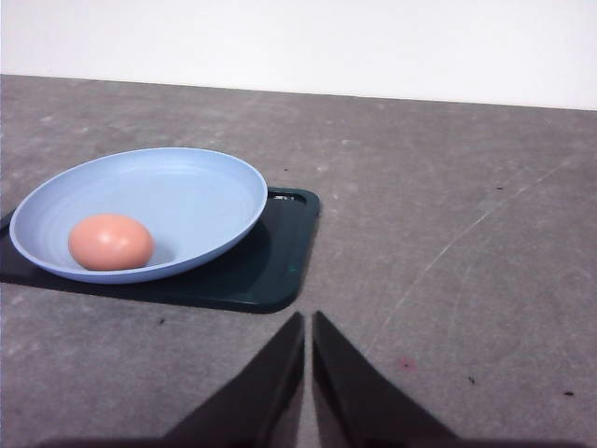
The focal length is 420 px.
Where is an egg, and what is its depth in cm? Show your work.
Pixel: (110, 241)
Edge pixels: (111, 214), (111, 270)
Size in pixels = 270 - 214 = 56 px
Real size ≈ 4.0 cm
Depth = focal length × real size / size in pixels = 420 × 4.0 / 56 = 30.0 cm
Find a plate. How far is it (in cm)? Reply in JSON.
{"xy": [197, 200], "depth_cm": 39.8}
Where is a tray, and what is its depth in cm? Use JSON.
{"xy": [271, 271], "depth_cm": 31.7}
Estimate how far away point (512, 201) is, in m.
0.42
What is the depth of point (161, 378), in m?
0.24
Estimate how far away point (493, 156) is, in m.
0.51
